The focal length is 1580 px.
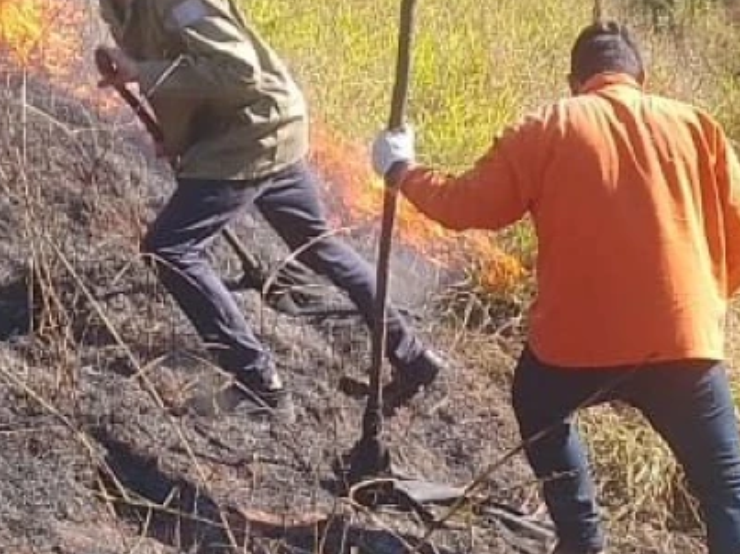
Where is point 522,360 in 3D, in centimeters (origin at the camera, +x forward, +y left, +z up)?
(387, -37, -21)

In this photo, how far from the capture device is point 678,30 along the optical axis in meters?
9.68

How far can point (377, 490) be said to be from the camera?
4.22 meters

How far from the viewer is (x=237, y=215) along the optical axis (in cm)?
417

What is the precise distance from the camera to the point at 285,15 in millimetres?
7107

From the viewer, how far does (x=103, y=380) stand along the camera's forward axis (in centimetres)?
429

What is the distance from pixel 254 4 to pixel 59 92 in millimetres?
1716

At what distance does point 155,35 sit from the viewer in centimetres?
406

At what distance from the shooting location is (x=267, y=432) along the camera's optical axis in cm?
436

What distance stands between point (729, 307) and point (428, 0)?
3.09m

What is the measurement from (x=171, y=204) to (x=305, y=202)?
0.40 metres

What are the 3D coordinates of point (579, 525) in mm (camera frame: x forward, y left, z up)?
(3986, -529, -628)

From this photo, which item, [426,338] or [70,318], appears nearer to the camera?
[70,318]

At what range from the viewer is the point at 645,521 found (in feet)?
15.2

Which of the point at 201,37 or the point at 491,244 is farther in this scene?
the point at 491,244

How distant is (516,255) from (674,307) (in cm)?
227

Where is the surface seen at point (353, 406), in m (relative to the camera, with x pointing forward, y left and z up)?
(4.74, 0.05, -0.39)

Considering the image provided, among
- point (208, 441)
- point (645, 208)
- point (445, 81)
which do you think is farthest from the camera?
point (445, 81)

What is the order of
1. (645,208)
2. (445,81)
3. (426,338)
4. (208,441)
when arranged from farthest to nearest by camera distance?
(445,81), (426,338), (208,441), (645,208)

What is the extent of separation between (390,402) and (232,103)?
99 centimetres

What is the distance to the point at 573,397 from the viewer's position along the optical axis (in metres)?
3.75

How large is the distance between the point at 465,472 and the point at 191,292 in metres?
1.10

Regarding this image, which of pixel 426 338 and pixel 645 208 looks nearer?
pixel 645 208
